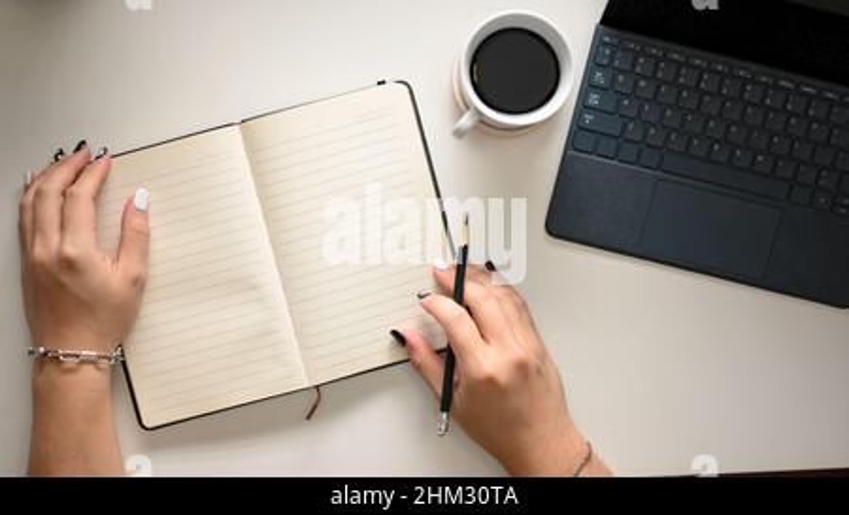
[INFO] the white coffee mug_width: 3.2 inches
[INFO] the lined notebook page located at column 299, row 221 max extent: 8.1 inches
[INFO] breadth of the open notebook: 10.1 inches
